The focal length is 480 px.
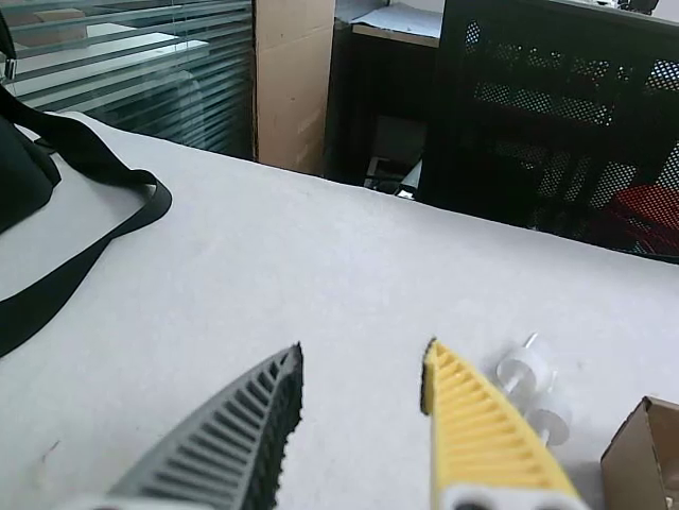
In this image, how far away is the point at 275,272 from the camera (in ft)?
1.17

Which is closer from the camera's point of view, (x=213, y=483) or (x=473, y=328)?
(x=213, y=483)

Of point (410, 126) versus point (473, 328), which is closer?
point (473, 328)

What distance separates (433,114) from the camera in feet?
1.93

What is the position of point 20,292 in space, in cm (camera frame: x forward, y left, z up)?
(30.0, 19.9, -2.2)

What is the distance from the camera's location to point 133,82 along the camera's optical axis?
0.80 metres

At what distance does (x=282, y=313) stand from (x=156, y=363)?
3.29 inches

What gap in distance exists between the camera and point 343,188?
0.48 m

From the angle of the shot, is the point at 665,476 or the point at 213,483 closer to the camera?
the point at 213,483

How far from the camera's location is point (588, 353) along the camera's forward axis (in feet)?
1.06

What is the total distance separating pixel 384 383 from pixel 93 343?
0.17 metres

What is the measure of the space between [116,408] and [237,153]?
34.67 inches

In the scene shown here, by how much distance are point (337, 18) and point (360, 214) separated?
1.14 m

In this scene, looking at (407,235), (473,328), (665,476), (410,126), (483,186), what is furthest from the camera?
(410,126)

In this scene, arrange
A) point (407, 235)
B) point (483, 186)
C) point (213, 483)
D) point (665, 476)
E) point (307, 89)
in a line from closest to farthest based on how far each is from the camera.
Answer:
point (213, 483)
point (665, 476)
point (407, 235)
point (483, 186)
point (307, 89)

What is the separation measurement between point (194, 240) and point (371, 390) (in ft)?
0.62

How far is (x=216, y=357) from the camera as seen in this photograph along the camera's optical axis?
0.28 meters

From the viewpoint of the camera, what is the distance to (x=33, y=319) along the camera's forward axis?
28.5cm

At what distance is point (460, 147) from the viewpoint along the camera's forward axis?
596 mm

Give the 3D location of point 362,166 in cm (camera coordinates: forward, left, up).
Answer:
(192.5, -8.9, 36.5)

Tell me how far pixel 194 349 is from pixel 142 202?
18.5cm

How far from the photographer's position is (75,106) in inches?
27.56

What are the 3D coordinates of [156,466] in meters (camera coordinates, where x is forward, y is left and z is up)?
(0.080, 0.031, -0.035)
